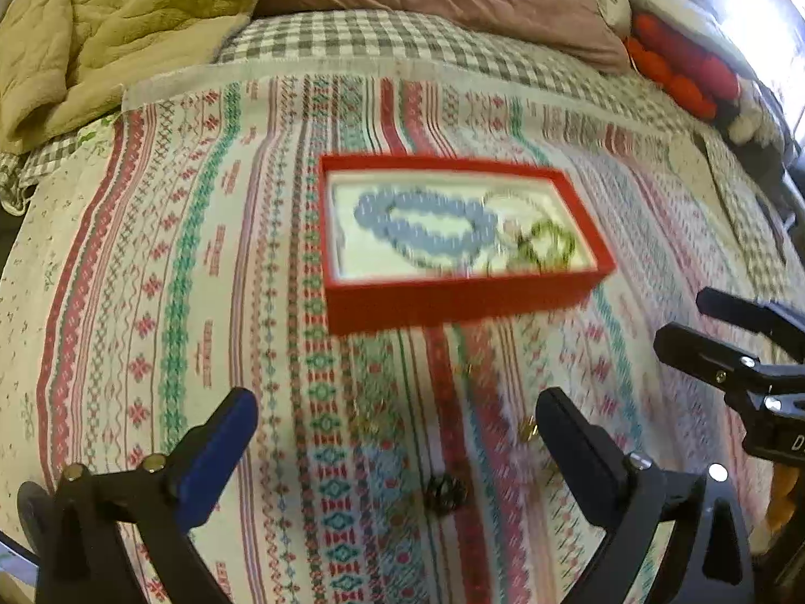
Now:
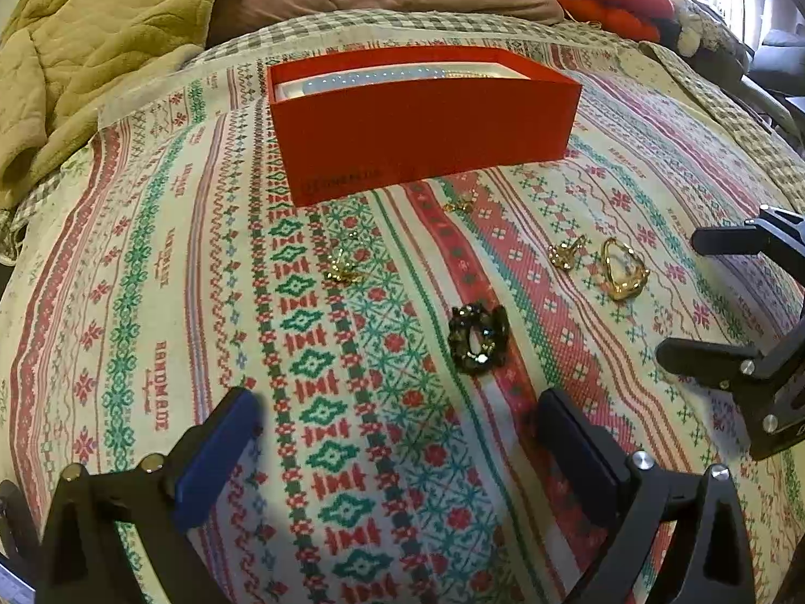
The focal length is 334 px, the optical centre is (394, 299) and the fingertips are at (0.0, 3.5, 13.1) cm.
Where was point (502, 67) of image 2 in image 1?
[554, 195]
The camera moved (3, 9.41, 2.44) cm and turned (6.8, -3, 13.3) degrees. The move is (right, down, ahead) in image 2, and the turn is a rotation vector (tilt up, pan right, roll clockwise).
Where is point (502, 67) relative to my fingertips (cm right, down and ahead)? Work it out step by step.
In image 1: (554, 195)
Lens distortion: too large to triangulate
Depth ≈ 19.6 cm
Right of the camera ≈ 8.1 cm
Down from the camera ≈ -17.3 cm
Offset = (right, down, depth) - fingertips = (8.1, -17.3, 19.6) - (0.0, 3.5, 13.1) = (8.1, -20.8, 6.5) cm
Between the fingers? no
